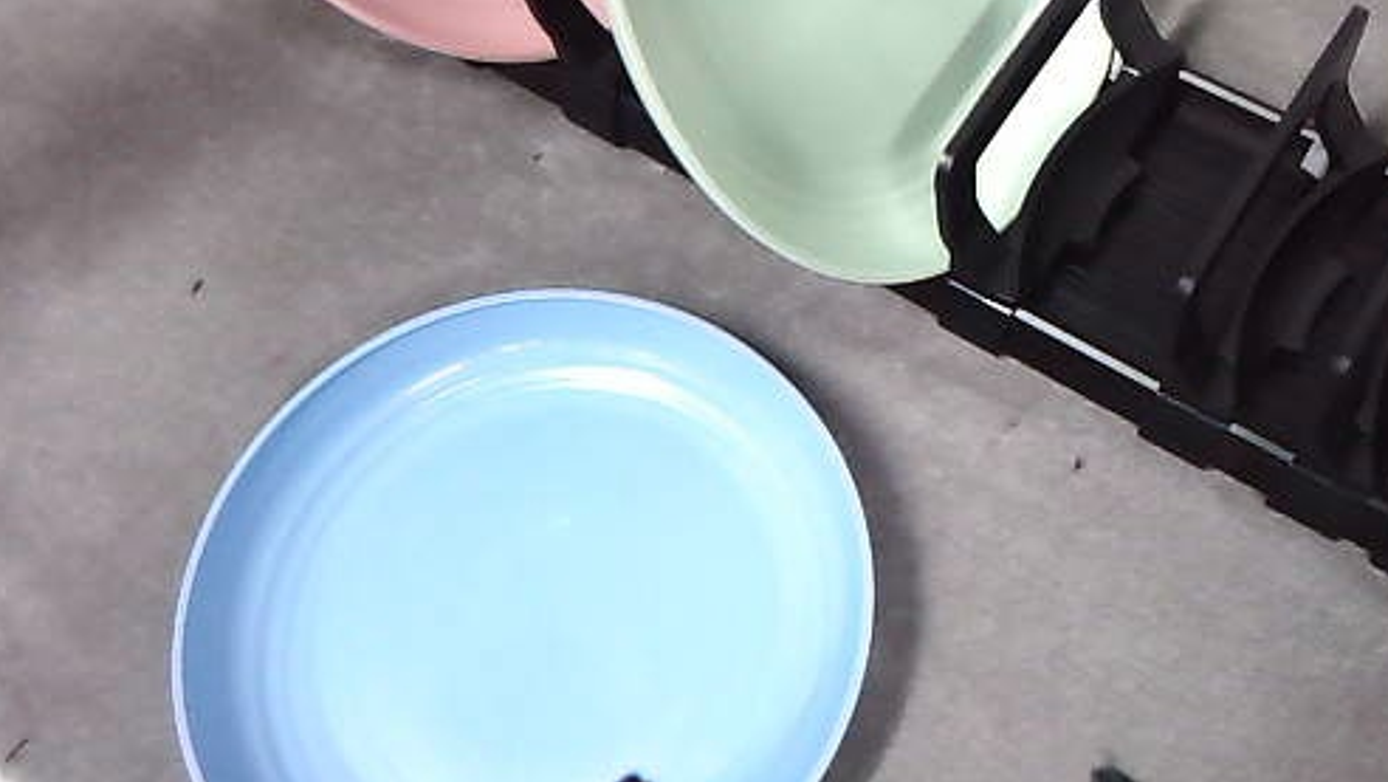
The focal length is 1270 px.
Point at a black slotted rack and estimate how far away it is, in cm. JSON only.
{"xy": [1276, 331], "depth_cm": 38.9}
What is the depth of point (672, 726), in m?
0.36
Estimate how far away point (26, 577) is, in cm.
40.2
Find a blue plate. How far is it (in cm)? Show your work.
Position in the image: (543, 554)
Endpoints: (175, 645), (870, 588)
Size in the image = √((870 − 175)² + (645 − 588)²) = 697 px
True size ≈ 19.4 cm
Distance = focal length × true size / size in the image = 1270 × 19.4 / 697 = 35.3 cm
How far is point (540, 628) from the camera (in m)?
0.38
